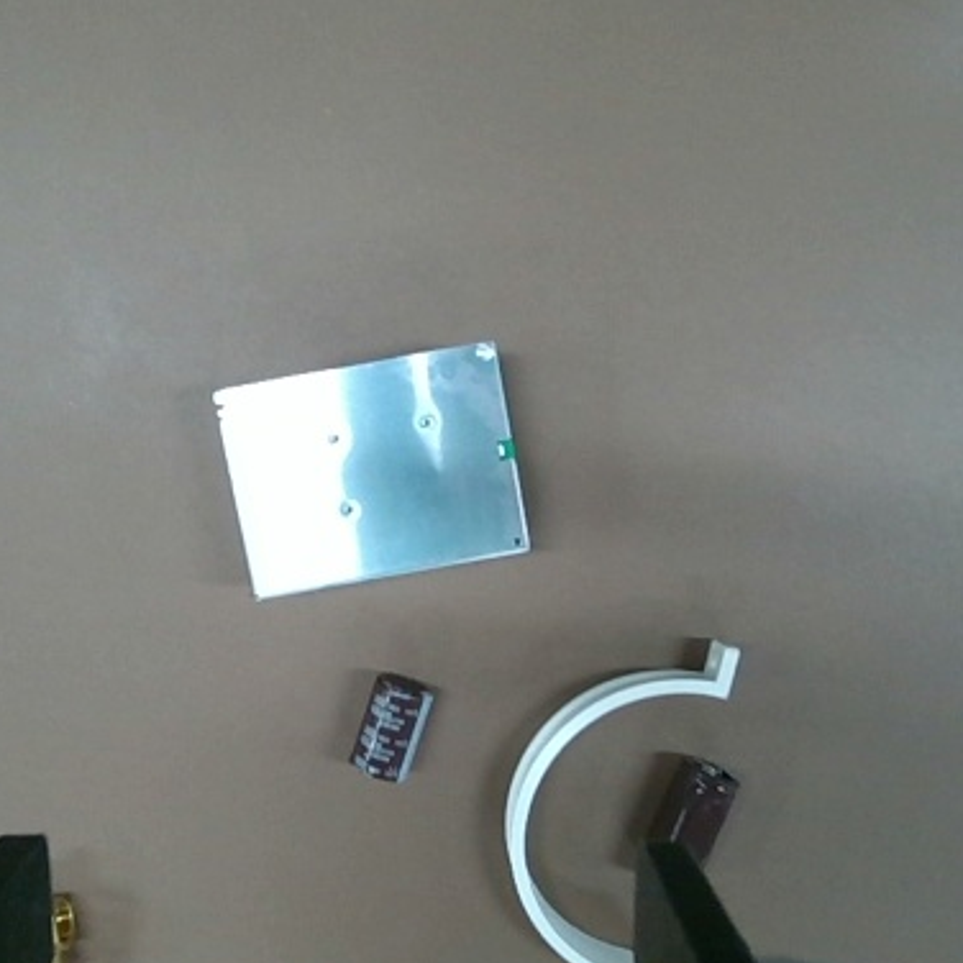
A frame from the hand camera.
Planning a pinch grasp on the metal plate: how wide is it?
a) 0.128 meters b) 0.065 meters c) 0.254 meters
a
